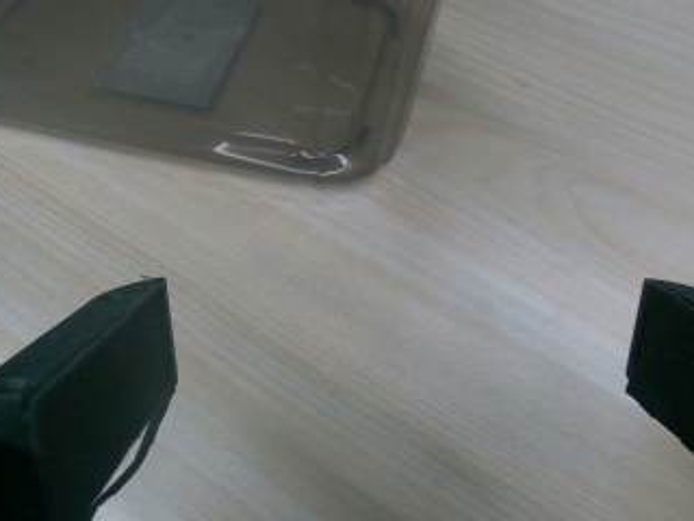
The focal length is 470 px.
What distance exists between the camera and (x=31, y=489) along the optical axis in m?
0.054

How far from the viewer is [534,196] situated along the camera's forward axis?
17.4 centimetres

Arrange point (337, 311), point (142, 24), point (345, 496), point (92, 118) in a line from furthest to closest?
point (142, 24), point (92, 118), point (337, 311), point (345, 496)

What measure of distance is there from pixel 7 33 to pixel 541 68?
0.774 ft

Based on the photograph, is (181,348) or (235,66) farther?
(235,66)

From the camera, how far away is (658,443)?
0.134 m

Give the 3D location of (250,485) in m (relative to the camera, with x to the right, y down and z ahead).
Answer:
(-0.026, 0.060, 0.126)

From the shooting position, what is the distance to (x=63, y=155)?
177mm

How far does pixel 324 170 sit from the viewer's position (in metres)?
0.176

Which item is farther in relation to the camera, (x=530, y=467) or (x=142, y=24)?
(x=142, y=24)

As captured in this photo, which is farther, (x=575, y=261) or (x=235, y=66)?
(x=235, y=66)

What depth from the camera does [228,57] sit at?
0.204 metres

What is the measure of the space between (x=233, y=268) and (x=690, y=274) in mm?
158

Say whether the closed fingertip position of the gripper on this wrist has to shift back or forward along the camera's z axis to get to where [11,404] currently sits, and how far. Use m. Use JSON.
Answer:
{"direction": "back", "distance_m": 0.060}

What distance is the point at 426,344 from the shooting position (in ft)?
0.480

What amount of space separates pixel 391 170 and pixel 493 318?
0.219 feet

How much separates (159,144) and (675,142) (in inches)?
8.14

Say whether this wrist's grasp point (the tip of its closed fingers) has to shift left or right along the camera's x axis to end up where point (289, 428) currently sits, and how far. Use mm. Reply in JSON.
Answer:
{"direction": "left", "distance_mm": 28}

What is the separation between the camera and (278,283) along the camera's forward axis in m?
0.155

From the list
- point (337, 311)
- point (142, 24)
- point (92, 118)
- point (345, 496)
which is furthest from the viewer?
point (142, 24)

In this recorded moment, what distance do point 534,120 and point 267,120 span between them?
4.29 inches

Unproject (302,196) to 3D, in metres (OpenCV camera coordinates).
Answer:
(-0.016, -0.023, 0.171)

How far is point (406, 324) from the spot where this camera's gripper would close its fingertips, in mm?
40

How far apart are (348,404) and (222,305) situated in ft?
0.166

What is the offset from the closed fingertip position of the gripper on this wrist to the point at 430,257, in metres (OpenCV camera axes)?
(0.017, -0.010, 0.049)

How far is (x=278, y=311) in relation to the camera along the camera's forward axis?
0.150 metres

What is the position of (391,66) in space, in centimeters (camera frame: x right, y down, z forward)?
(2.0, -8.4, 20.4)
